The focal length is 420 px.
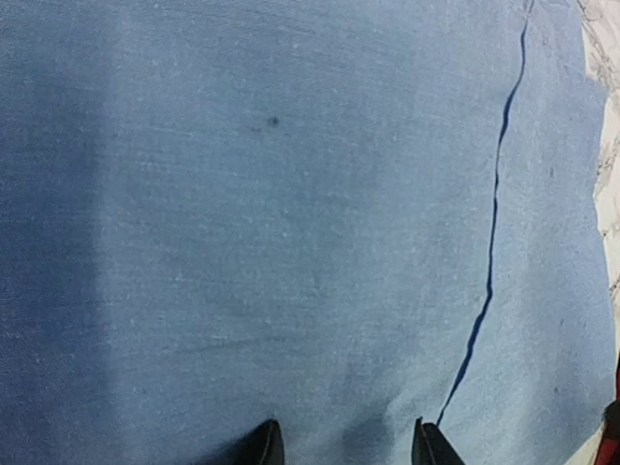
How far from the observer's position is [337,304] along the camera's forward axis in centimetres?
9.2

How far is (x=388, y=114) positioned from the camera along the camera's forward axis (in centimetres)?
9.4

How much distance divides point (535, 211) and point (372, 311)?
0.267ft

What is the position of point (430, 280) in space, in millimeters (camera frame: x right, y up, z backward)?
(32, -13, -107)

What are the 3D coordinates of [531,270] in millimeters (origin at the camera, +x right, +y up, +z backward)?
(80, -14, -137)

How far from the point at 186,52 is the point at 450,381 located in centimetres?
11.0

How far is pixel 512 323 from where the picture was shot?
131 millimetres

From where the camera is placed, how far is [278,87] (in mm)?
80

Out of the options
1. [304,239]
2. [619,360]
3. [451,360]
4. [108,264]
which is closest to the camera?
[108,264]

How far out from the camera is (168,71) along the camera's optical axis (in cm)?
6.8

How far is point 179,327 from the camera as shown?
7.4cm

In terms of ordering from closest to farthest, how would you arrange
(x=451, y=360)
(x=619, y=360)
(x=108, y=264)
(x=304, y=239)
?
1. (x=108, y=264)
2. (x=304, y=239)
3. (x=451, y=360)
4. (x=619, y=360)

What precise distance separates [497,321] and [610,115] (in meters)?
0.209

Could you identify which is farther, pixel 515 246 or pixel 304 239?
pixel 515 246

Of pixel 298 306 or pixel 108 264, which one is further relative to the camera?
pixel 298 306

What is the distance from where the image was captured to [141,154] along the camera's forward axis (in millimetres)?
67

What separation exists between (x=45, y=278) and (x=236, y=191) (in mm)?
38

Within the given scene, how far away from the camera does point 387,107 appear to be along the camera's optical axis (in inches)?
3.71

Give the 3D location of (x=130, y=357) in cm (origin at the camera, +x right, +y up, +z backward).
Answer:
(-3.2, -2.2, -6.8)

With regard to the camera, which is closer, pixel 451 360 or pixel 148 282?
pixel 148 282

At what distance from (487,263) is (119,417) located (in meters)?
0.108

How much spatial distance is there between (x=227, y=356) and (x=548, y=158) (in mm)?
135

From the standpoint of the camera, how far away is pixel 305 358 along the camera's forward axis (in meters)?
0.088
